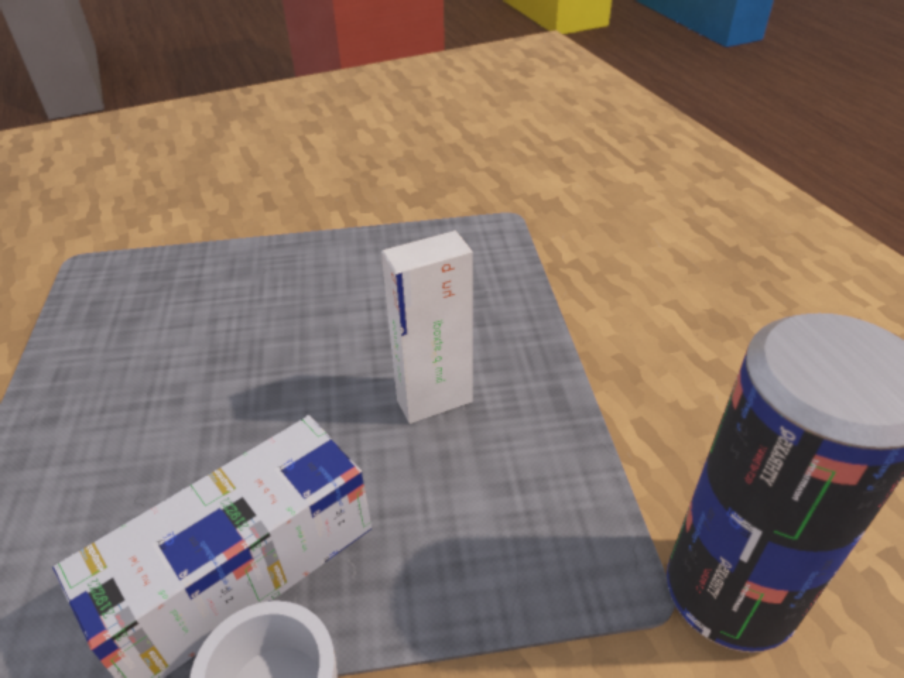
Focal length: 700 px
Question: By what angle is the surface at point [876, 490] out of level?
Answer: ~90°

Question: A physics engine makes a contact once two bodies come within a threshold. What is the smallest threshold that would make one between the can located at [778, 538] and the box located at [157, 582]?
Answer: ~13 centimetres

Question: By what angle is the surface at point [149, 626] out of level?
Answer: ~90°

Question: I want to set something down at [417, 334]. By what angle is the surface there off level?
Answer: ~90°

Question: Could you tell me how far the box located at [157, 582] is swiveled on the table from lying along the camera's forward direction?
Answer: ~50°

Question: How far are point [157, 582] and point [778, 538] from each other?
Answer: ~21 centimetres

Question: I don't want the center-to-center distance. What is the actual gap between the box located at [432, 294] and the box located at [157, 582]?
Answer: ~5 centimetres

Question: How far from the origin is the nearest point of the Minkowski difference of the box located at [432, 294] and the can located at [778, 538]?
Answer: ~12 centimetres

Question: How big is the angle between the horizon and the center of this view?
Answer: ~43°

